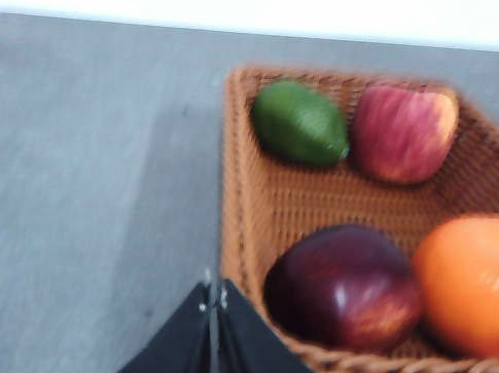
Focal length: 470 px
<question>Planning a pinch grasp on the green fruit at 299,123: how wide is it? Report lengths in centimetres. Round it.</question>
<answer>6</answer>
<question>How far off is the green fruit at 299,123 from whoever took this picture? Report lengths in centimetres. Round it.</question>
<answer>34</answer>
<question>Okay, and how long is the green fruit at 299,123? Report lengths in centimetres. Round it.</question>
<answer>8</answer>
<question>please estimate depth for the dark red fruit at 345,288
Report lengths in centimetres. Round it.</question>
<answer>19</answer>
